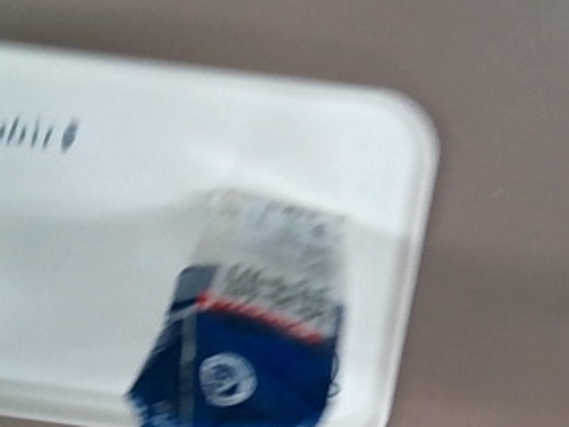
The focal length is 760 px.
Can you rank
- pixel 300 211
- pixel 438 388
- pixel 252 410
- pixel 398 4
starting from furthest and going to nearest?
pixel 438 388, pixel 300 211, pixel 398 4, pixel 252 410

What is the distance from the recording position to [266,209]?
41.1cm

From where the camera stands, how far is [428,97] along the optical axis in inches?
15.72

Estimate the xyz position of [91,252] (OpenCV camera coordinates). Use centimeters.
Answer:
(-10.9, 2.3, 43.6)

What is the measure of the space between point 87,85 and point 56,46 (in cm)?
2.5

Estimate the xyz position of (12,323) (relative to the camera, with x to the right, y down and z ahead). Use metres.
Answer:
(-0.162, 0.066, 0.455)

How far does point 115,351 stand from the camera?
455 mm

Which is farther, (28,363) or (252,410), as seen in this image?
(28,363)

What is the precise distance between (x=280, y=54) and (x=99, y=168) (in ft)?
0.379

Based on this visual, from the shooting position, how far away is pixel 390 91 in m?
0.400

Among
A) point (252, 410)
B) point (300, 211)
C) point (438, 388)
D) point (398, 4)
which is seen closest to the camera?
point (252, 410)

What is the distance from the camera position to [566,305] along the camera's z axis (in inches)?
16.76

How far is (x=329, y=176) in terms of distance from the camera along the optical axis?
0.409 meters

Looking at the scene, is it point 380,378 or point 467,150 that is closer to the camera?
point 467,150

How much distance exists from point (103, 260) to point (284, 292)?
17.2cm

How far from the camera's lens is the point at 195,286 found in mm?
293

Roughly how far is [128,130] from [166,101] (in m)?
0.026

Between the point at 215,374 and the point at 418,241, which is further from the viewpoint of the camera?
the point at 418,241

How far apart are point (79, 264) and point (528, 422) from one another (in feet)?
0.930

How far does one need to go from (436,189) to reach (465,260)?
0.147 feet

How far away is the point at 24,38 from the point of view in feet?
1.343

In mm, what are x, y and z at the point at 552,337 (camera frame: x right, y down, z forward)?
(156, 72, 432)

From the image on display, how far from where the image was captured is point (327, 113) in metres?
0.399
